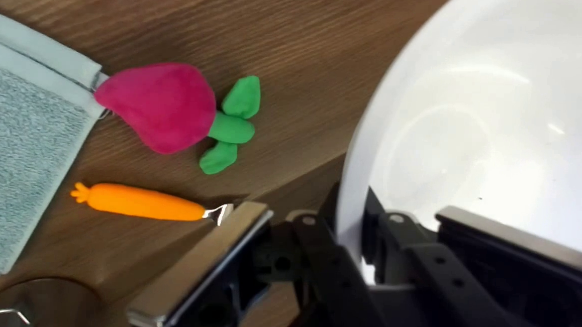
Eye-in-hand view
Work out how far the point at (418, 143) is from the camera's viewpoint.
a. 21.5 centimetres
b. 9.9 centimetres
a. 21.5 centimetres
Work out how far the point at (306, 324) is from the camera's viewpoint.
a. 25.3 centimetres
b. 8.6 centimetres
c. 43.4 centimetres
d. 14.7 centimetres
b. 8.6 centimetres
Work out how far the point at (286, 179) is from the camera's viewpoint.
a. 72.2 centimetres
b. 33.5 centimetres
b. 33.5 centimetres
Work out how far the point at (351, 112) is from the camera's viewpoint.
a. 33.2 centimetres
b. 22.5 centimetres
a. 33.2 centimetres
